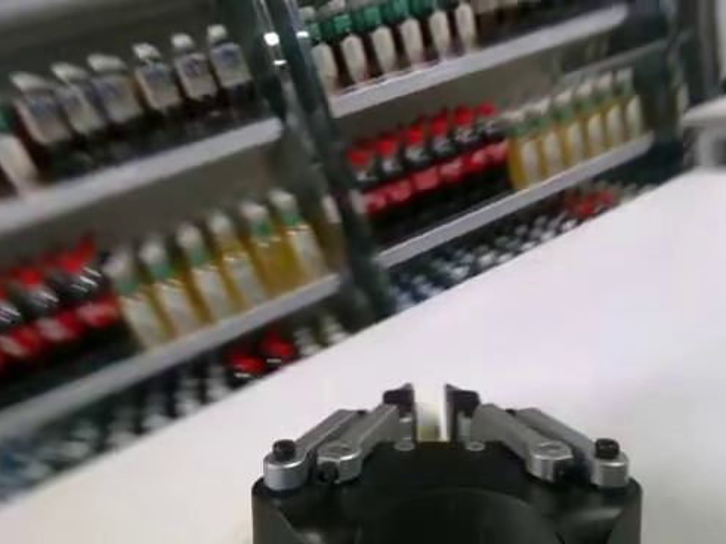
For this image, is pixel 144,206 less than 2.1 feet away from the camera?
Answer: No
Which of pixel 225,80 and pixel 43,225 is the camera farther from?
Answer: Pixel 43,225
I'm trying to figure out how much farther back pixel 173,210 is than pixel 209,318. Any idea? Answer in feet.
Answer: About 0.7 feet
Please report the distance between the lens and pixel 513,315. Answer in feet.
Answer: About 1.8 feet
